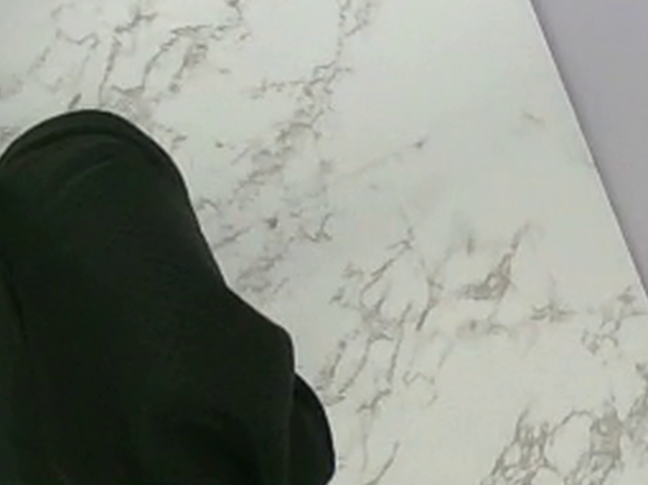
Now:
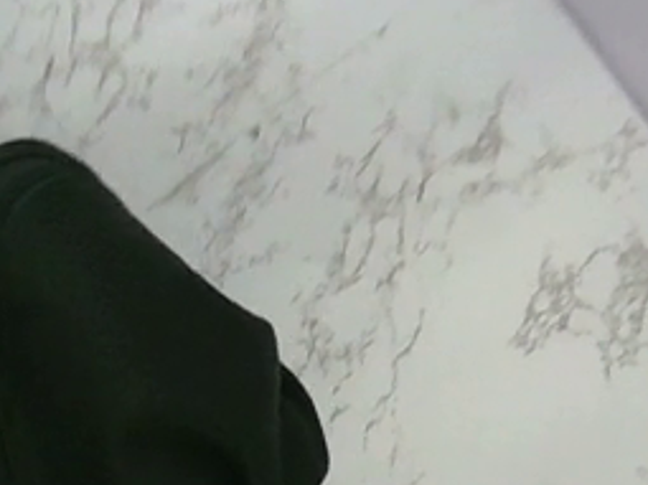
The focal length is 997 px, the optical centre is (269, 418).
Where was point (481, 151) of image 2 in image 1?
[488, 289]
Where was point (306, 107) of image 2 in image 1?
[328, 207]
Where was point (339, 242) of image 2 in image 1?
[331, 356]
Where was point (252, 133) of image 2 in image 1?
[270, 222]
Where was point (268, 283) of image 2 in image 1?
hidden
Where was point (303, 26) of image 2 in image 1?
[344, 121]
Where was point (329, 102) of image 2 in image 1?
[352, 207]
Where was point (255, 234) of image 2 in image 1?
hidden
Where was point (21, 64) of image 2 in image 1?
[44, 93]
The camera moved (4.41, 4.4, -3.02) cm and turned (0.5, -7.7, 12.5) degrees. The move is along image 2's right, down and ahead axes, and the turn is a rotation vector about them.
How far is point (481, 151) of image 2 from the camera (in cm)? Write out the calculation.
In image 1: (488, 289)
Lens distortion: small
Corrected for the turn = (488, 289) rotated by (-0.5, 7.7, -12.5) degrees = (598, 232)
Parallax in x = 598 - 481 = 117 px
Pixels from centre = 598 - 269 = 329 px
Depth = (focal length · move right - pixels from centre · move ahead) / parallax = (997 · 4.41 - 329 · (-3.02)) / 117 = (4396.77 - (-993.58)) / 117 = 5390.35 / 117 = 46.1 cm
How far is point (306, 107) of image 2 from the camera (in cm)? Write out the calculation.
In image 1: (328, 207)
Lens distortion: small
Corrected for the turn = (328, 207) rotated by (-0.5, 7.7, -12.5) degrees = (416, 191)
Parallax in x = 416 - 306 = 110 px
Pixels from centre = 416 - 269 = 147 px
Depth = (focal length · move right - pixels from centre · move ahead) / parallax = (997 · 4.41 - 147 · (-3.02)) / 110 = (4396.77 - (-443.94)) / 110 = 4840.71 / 110 = 44.0 cm
